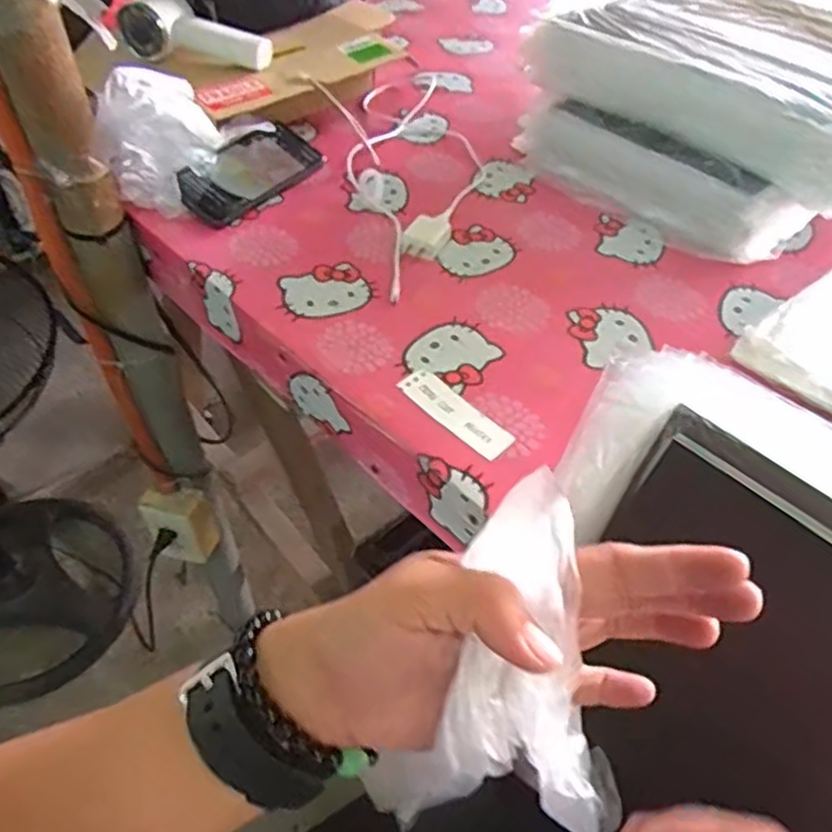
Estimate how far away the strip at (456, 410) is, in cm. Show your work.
Edge pixels: (405, 376), (504, 452)
Real size: about 10.0 cm
Size in pixels = sqrt((504 - 405)^2 + (452 - 376)^2) = 125 px
Focal length: about 710 px
Distance = focal length * real size / size in pixels = 710 * 10.0 / 125 = 56.8 cm
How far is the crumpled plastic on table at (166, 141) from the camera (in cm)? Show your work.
Edge pixels: (164, 72), (164, 216)
Real size: about 13.9 cm
Size in pixels = 216 - 72 = 144 px
Distance = focal length * real size / size in pixels = 710 * 13.9 / 144 = 68.5 cm
